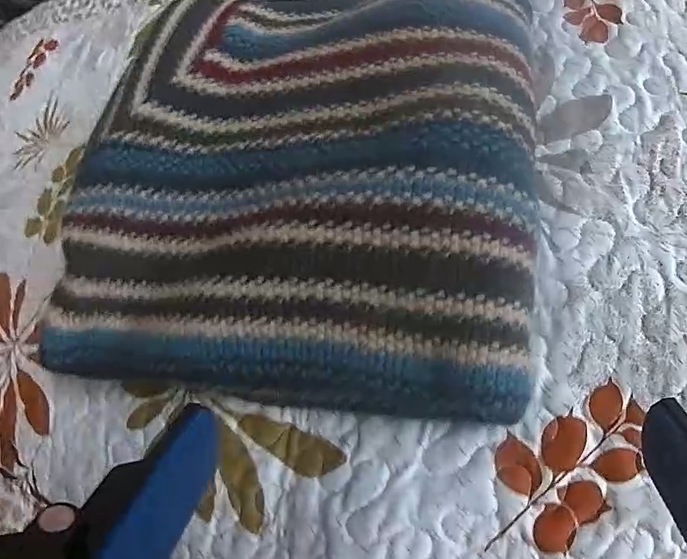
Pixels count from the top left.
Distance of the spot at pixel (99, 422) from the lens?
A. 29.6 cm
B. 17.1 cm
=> A. 29.6 cm
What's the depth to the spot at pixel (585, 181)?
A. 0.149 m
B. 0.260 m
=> B. 0.260 m
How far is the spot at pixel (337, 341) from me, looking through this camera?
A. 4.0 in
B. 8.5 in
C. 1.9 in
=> B. 8.5 in
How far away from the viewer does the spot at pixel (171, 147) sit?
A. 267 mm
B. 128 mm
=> A. 267 mm
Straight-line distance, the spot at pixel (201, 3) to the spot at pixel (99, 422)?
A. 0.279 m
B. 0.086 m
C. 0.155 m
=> A. 0.279 m
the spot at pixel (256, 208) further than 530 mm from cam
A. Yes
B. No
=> B. No
